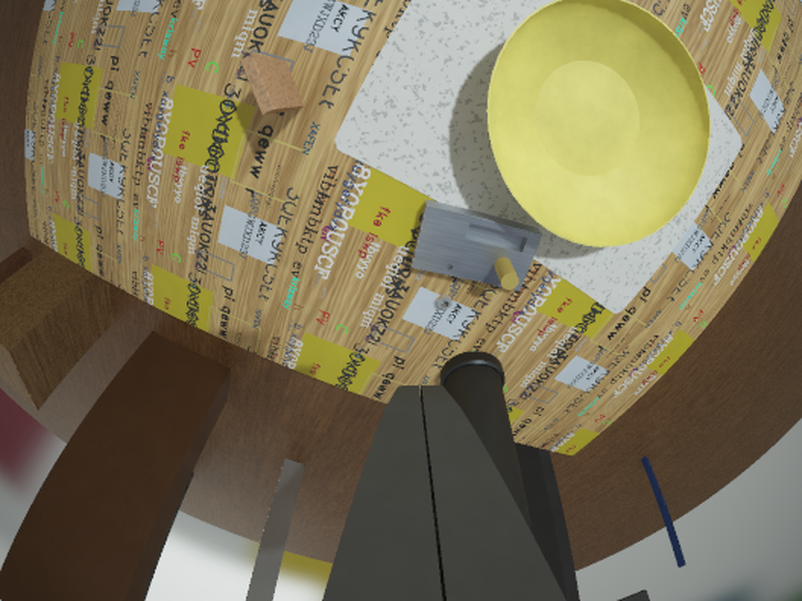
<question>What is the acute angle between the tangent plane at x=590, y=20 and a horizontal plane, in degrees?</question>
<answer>43</answer>
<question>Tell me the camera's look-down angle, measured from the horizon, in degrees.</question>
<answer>57</answer>
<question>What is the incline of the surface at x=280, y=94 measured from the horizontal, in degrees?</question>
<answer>90</answer>
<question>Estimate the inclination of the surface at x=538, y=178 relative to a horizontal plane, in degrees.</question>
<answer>36</answer>
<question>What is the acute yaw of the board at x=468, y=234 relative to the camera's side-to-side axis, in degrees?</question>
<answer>11</answer>
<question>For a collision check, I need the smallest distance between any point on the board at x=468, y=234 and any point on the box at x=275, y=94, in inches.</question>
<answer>6</answer>
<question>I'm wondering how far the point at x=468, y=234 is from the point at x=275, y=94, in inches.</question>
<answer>9</answer>
